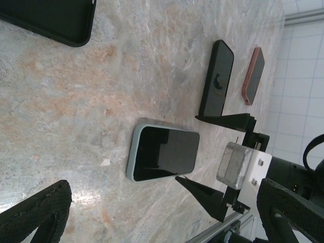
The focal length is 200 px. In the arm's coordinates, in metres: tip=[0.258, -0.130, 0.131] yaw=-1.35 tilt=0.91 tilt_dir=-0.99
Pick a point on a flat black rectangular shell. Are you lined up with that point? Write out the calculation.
Flat black rectangular shell: at (50, 21)
Going straight down, the gripper lands at: (55, 142)
Error right in the picture ≈ 0.005 m (measured in the arm's xy plane; from this camera angle, the point appears left of the landing spot)
Error up in the picture ≈ 0.100 m
Picture right, in the arm's axes = (cos(yaw), sin(yaw)) = (cos(-1.35), sin(-1.35)) = (0.219, -0.976)
Picture up, in the arm's axes = (-sin(yaw), cos(yaw)) = (0.976, 0.219)
Move = error right × picture right + error up × picture up = 0.005 × (0.219, -0.976) + 0.100 × (0.976, 0.219) = (0.099, 0.017) m
Target = tip + move = (0.258, -0.130) + (0.099, 0.017) = (0.357, -0.113) m
Distance to move = √(0.099² + 0.017²) = 0.100 m
Lined up (within 0.02 m)? 0.100 ≥ 0.02, so no
